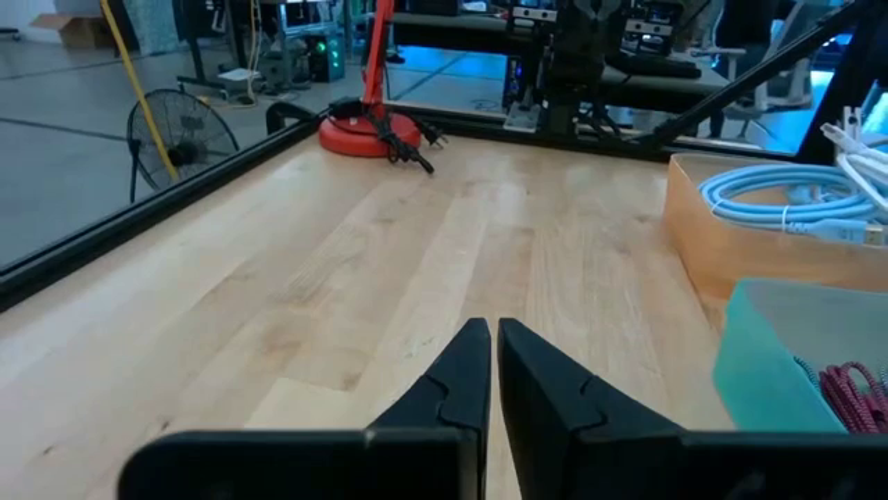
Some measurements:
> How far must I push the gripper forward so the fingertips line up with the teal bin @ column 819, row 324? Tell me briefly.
About 15.5 cm along the axis.
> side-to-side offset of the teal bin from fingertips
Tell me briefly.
Close to 22.6 cm to the right.
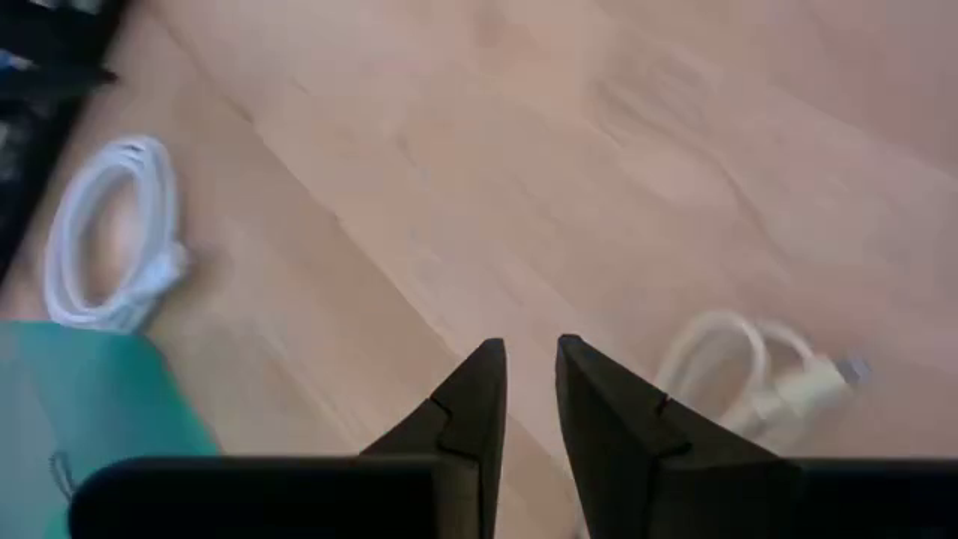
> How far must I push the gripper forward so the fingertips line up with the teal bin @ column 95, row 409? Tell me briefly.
About 13.2 cm along the axis.
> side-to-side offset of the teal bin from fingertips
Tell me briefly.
Close to 23.3 cm to the left.
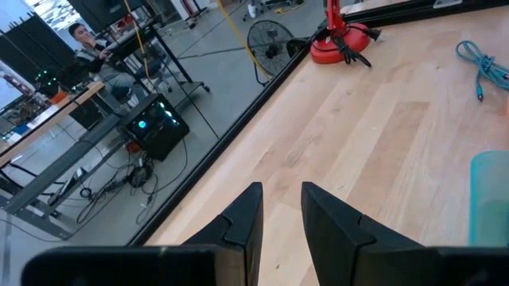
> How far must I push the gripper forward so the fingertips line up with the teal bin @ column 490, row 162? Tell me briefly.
About 17.3 cm along the axis.
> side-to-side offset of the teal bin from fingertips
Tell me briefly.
Close to 25.7 cm to the right.
